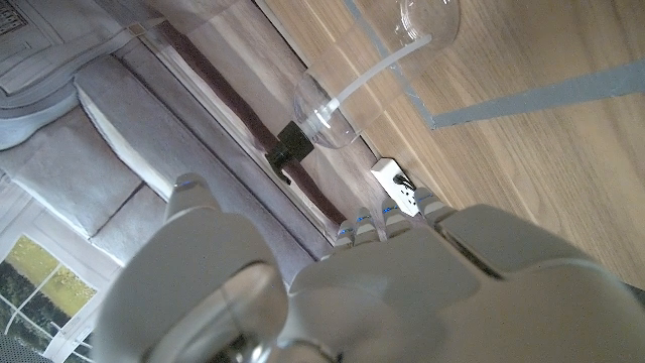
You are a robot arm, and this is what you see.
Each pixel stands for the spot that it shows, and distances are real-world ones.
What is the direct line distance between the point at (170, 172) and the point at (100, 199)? approximately 12.6 cm
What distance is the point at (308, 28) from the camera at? approximately 41.8 cm
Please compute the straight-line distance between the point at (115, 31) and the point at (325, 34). approximately 39.3 cm
